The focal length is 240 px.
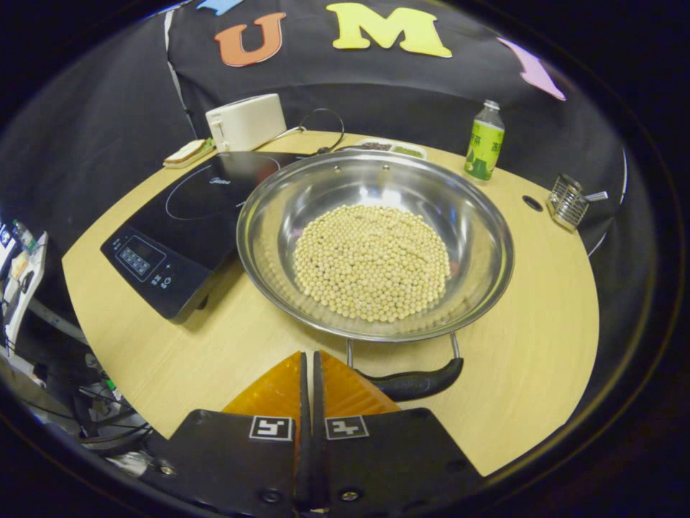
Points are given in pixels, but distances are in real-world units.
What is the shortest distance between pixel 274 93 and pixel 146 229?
731mm

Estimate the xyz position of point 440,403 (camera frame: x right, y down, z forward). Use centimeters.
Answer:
(9.7, 14.9, 16.4)

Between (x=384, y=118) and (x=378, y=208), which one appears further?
(x=384, y=118)

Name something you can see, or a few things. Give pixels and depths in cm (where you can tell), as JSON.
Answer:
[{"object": "shiny steel pot", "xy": [375, 244], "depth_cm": 27.3}, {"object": "green bottle", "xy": [484, 140]}, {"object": "black induction cooktop", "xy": [190, 224], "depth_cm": 24.8}, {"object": "white toaster", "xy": [246, 121], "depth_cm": 43.9}, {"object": "sandwich", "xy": [188, 151], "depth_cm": 49.6}, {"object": "wooden table", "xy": [535, 345]}]

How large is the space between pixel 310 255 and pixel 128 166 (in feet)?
3.545

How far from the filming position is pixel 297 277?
24.2 centimetres

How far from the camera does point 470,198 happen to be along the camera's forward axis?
0.856 ft

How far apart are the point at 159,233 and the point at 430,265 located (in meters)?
0.347

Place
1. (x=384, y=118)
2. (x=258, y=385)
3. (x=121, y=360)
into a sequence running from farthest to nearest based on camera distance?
(x=384, y=118) > (x=121, y=360) > (x=258, y=385)

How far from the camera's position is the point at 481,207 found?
248mm

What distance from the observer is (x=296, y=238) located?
0.276m

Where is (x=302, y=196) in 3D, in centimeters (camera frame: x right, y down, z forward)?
(-5.4, -9.5, 29.4)

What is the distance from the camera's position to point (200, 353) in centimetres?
19.0

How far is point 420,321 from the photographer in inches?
7.94

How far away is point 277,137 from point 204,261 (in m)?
0.556

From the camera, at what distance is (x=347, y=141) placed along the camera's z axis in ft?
1.804

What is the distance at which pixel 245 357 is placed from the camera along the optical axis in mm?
193

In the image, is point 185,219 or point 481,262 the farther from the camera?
point 185,219
